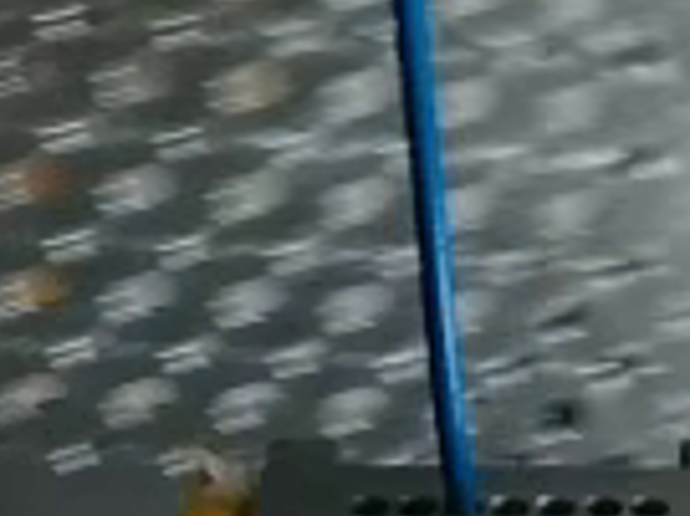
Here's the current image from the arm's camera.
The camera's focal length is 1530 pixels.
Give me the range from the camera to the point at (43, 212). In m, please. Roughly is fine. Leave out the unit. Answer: 0.28
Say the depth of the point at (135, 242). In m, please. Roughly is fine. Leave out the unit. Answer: 0.29
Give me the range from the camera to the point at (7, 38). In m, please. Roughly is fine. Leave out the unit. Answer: 0.28
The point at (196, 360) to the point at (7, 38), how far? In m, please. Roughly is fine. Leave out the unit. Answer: 0.07
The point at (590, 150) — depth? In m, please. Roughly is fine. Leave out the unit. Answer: 0.28
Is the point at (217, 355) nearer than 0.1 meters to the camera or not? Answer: no
